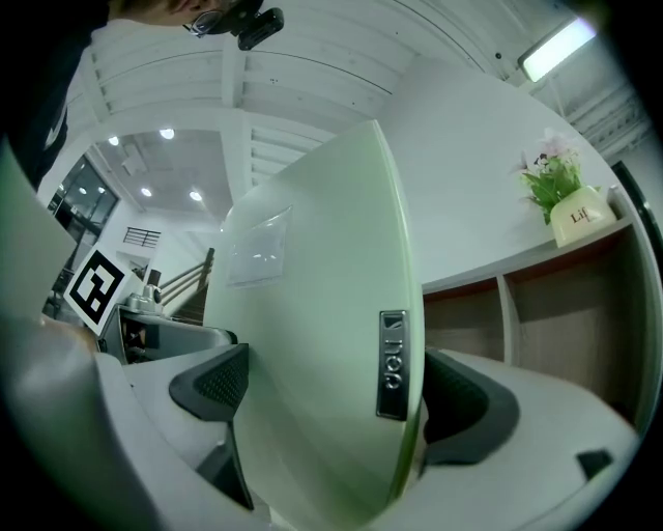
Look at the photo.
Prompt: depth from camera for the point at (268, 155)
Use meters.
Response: The depth is 1.681 meters.

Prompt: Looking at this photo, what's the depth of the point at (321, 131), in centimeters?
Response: I'd say 125.0 centimeters.

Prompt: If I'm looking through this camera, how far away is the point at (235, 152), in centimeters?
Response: Its depth is about 135.6 centimeters.

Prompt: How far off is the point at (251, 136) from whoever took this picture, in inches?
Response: 54.0 inches.

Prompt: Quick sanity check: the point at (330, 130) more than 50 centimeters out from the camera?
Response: yes

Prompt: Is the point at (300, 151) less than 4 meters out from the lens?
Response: yes

